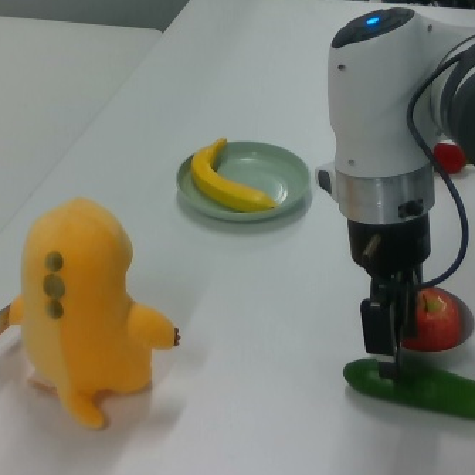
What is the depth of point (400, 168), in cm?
75.9
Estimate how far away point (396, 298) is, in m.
0.82
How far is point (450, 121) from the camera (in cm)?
71.8
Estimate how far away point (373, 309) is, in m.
0.80
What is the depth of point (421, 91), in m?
0.74
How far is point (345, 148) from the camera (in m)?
0.78
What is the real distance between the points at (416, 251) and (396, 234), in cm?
2.9
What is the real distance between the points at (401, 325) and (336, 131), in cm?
20.3
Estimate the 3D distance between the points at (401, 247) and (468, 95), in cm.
16.8
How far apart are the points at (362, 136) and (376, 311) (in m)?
0.17
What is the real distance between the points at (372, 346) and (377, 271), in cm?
7.4
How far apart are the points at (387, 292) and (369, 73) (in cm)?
21.8
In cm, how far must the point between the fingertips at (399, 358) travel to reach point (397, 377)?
4.1
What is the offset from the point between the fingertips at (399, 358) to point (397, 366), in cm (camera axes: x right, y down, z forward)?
-1.4, 0.2, -4.3
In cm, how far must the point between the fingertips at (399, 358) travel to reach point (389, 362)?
5.4
